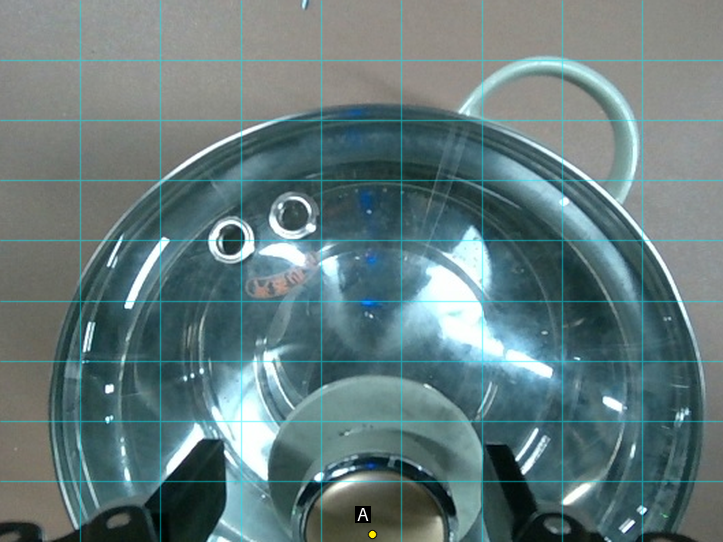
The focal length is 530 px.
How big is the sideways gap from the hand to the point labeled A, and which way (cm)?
0.7 cm to the right, approximately.

